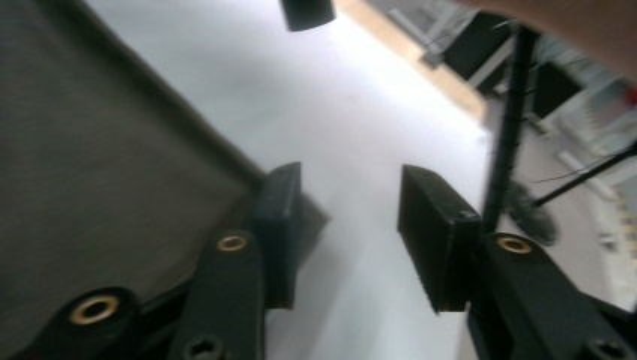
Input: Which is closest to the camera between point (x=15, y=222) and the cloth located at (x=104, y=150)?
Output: point (x=15, y=222)
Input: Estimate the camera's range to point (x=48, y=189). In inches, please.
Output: 3.6 inches
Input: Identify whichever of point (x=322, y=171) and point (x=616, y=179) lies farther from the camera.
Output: point (x=616, y=179)
